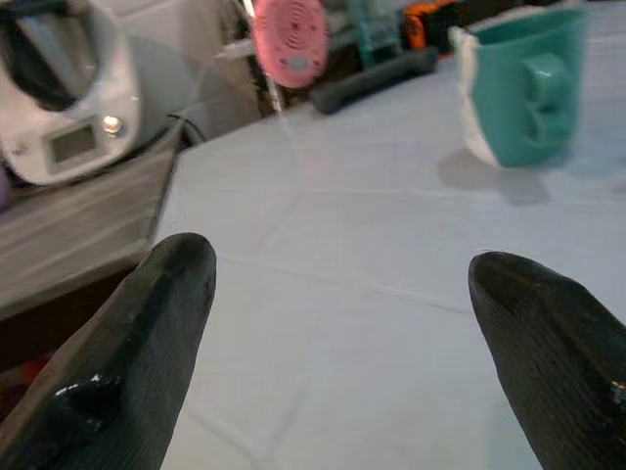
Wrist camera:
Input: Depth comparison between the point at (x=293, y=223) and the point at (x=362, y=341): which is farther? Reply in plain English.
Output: From the camera's viewpoint, the farther of the point at (x=293, y=223) and the point at (x=362, y=341) is the point at (x=293, y=223).
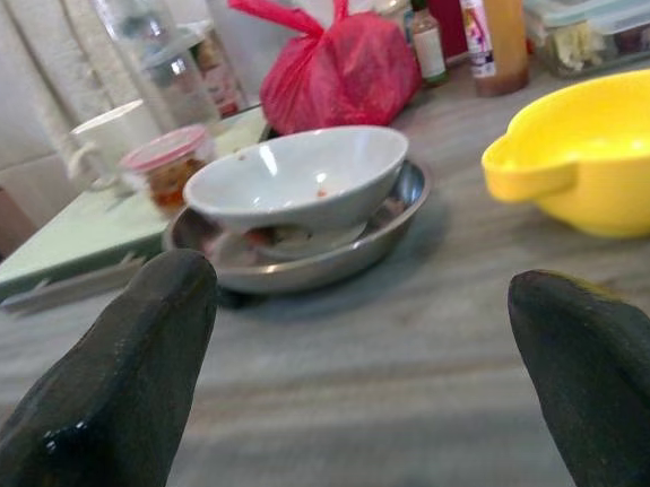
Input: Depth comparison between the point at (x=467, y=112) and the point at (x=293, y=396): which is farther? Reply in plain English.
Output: From the camera's viewpoint, the farther of the point at (x=467, y=112) and the point at (x=293, y=396) is the point at (x=467, y=112).
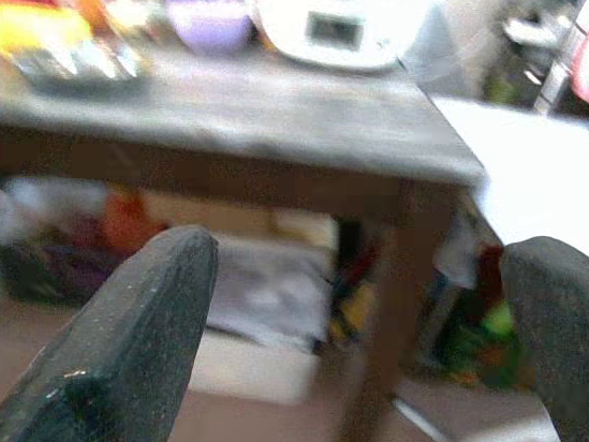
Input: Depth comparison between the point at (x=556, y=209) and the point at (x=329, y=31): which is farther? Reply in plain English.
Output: From the camera's viewpoint, the farther of the point at (x=556, y=209) and the point at (x=329, y=31) is the point at (x=329, y=31).
